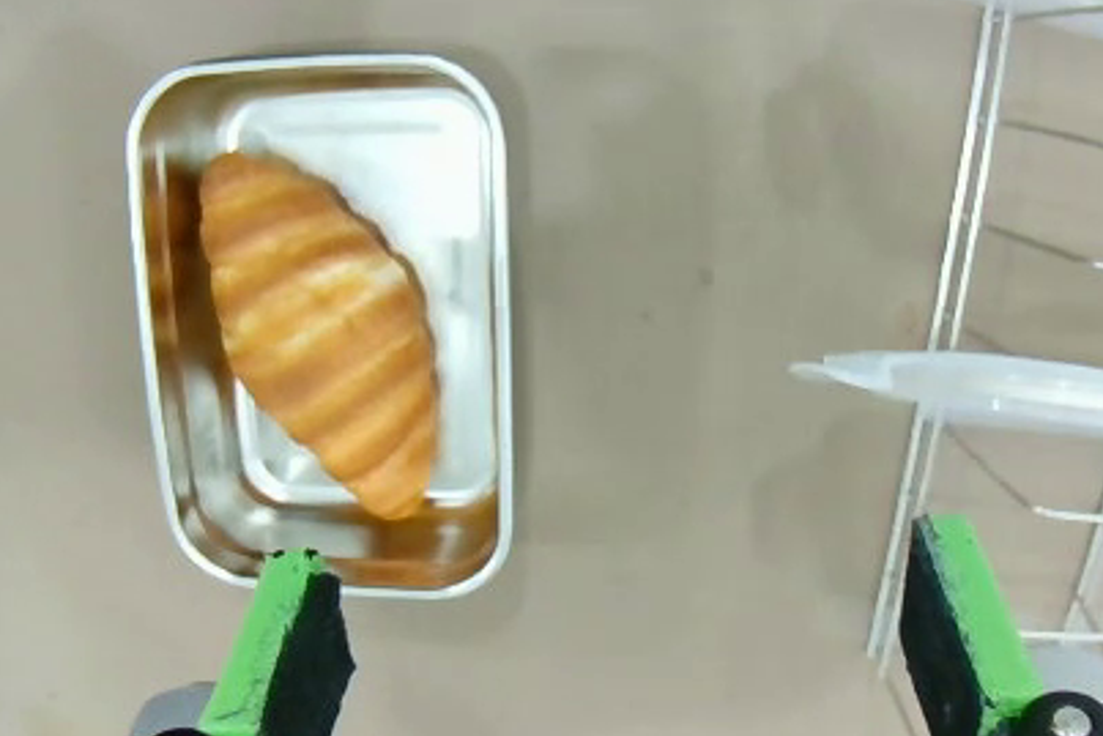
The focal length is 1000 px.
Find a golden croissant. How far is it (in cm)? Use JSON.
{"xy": [321, 313], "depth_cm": 32.7}
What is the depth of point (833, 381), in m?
0.372
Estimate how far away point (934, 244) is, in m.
0.357
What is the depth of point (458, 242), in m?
0.363
